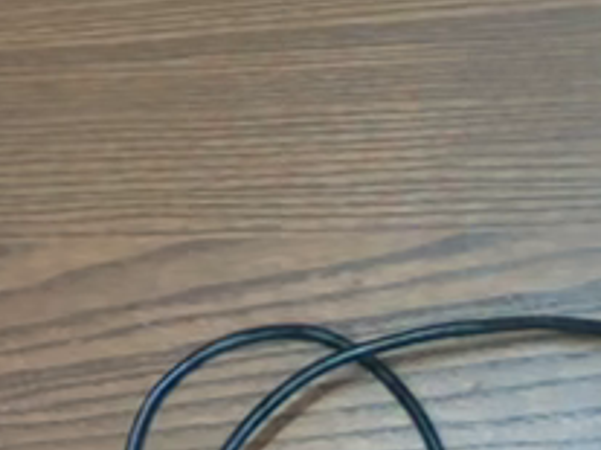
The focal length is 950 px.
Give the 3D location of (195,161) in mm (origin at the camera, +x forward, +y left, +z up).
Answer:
(374, 40, 25)

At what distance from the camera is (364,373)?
1.064 feet

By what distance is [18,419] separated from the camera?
0.346m

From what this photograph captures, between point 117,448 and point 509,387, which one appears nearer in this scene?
point 509,387

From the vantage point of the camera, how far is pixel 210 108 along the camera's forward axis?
0.382 m

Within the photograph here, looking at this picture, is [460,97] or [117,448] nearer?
[117,448]

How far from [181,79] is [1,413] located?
147 mm

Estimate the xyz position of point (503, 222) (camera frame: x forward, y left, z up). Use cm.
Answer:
(33.5, -7.4, 0.1)

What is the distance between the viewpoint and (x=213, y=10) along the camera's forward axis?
15.83 inches

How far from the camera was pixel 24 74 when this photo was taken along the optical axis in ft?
1.348

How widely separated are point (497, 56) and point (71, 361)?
0.198 m

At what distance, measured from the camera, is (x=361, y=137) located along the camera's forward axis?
36.1 cm

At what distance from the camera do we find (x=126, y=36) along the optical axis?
1.336ft

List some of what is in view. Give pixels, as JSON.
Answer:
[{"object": "looped cable", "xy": [448, 329]}]

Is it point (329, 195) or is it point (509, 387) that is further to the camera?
point (329, 195)

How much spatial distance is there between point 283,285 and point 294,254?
0.50 inches

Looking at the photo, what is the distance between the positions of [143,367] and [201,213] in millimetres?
62

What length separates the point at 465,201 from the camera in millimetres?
341
